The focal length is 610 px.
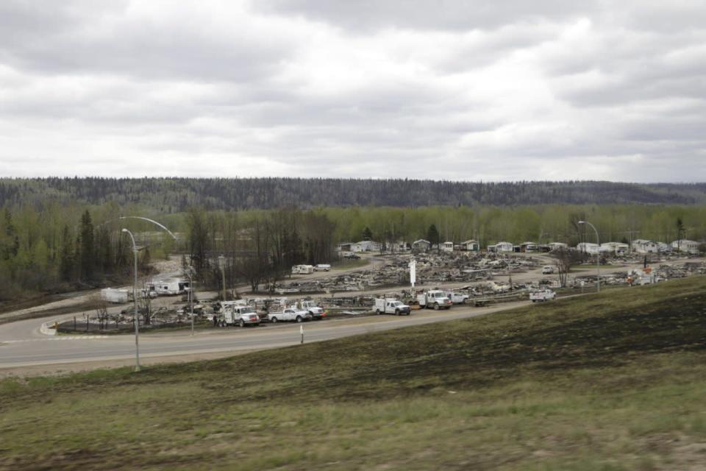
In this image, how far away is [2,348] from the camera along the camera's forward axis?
4766cm

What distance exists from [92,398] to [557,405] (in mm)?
16872

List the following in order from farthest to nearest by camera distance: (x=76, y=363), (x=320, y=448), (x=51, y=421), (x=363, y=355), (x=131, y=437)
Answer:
(x=76, y=363) → (x=363, y=355) → (x=51, y=421) → (x=131, y=437) → (x=320, y=448)

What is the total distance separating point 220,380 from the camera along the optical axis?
24969mm

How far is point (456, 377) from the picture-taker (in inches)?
758

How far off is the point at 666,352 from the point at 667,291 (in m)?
18.6

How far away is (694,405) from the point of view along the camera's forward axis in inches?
472

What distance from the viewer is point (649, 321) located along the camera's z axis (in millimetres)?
25672

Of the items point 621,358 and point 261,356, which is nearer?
point 621,358

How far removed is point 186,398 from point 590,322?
18.4 metres

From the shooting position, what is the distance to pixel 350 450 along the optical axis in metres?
11.4

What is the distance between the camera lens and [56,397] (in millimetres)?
23734

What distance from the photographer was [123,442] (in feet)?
45.3

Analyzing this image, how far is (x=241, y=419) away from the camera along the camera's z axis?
51.1 feet

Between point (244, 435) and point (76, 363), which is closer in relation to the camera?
point (244, 435)

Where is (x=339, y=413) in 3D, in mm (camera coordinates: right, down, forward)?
(-335, 4396, 15078)

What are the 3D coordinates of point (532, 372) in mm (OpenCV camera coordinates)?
(5415, 4108, 18422)

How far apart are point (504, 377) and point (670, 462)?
30.7 feet

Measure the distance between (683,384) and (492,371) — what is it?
20.7ft

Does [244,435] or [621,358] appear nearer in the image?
[244,435]

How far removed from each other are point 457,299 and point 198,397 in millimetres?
45732

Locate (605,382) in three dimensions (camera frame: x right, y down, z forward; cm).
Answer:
(647, 375, 1566)

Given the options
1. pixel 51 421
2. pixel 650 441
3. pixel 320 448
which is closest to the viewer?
pixel 650 441
